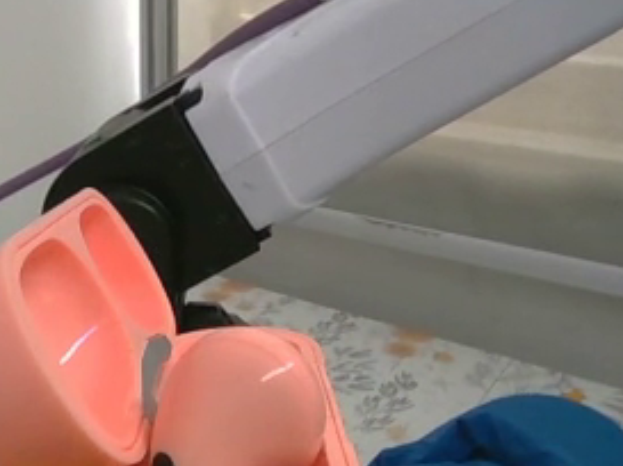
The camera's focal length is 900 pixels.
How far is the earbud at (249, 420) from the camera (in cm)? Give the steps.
Actual span ≈ 1.5 cm
Edges: (154, 420), (325, 420)
Span in pixels = 325 - 154 = 171 px
Depth = focal length * actual span / span in pixels = 900 * 1.5 / 171 = 7.9 cm
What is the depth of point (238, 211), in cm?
30.2
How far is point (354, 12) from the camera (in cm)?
28.6
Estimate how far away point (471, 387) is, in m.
0.730
